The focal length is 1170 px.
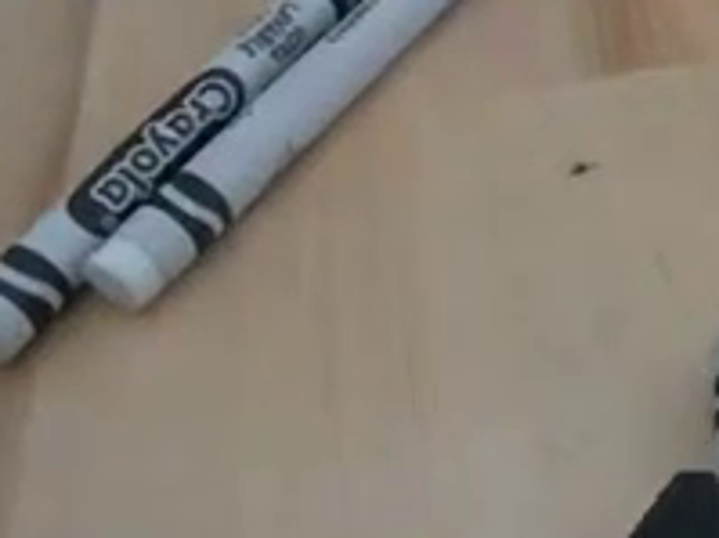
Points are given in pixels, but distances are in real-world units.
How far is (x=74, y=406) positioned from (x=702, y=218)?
0.074 m

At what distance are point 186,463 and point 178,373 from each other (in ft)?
0.041

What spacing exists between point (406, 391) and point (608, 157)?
0.042 m

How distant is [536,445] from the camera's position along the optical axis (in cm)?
12.2

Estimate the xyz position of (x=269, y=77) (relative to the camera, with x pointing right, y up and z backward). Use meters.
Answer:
(-0.011, 0.025, -0.164)

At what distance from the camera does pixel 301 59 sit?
163 mm

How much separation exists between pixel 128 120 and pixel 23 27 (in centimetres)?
3.0

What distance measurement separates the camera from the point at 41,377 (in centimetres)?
14.4

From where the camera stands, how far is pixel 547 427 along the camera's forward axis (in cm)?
12.3

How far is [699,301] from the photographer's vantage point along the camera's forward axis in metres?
0.129

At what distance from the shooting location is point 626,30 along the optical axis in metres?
0.163

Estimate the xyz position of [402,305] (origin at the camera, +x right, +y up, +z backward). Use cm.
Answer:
(0.5, -0.4, -13.9)

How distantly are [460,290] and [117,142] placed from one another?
48mm

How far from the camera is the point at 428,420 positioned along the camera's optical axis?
0.127 metres

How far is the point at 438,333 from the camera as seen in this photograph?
135 mm

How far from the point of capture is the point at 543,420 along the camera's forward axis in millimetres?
124

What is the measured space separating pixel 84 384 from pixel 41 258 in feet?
0.052

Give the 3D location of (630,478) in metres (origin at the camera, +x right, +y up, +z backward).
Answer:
(0.027, -0.021, -0.116)
